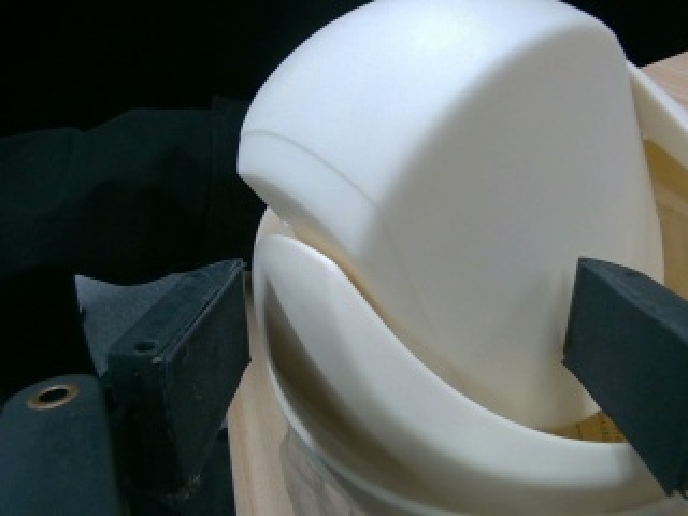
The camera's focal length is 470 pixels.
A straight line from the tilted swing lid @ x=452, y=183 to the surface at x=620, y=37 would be 163.5 cm long.
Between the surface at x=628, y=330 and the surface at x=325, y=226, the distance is 5.7 cm.
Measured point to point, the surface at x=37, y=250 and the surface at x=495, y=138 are 23.5 cm apart.
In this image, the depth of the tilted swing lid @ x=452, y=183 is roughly 9.2 cm.
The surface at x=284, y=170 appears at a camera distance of 9.8 cm.
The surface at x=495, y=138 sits 9.4 cm from the camera.
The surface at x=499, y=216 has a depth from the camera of 9.8 cm.
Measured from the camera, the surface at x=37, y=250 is 24.0 cm away.
